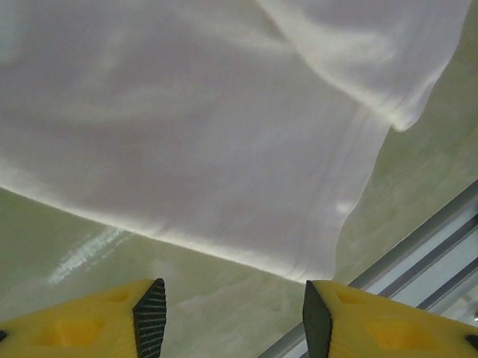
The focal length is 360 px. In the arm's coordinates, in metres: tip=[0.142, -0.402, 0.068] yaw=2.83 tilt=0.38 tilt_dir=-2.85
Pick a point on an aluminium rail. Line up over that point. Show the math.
Aluminium rail: pixel (450, 236)
Spot straight below the gripper: (192, 199)
Gap right in the image ≈ 0.145 m
Gap up in the image ≈ -0.039 m
Image right, in the arm's axes = (cos(yaw), sin(yaw)) = (cos(2.83), sin(2.83)) = (-0.952, 0.307)
Image up, in the arm's axes = (-sin(yaw), cos(yaw)) = (-0.307, -0.952)
Move = gap right × image right + gap up × image up = 0.145 × (-0.952, 0.307) + (-0.039) × (-0.307, -0.952) = (-0.126, 0.082) m
New position = tip + move = (0.142, -0.402) + (-0.126, 0.082) = (0.016, -0.320) m
Length of the move = √((-0.126)² + 0.082²) = 0.150 m
Already lined up (within 0.02 m)? 0.150 ≥ 0.02, so no
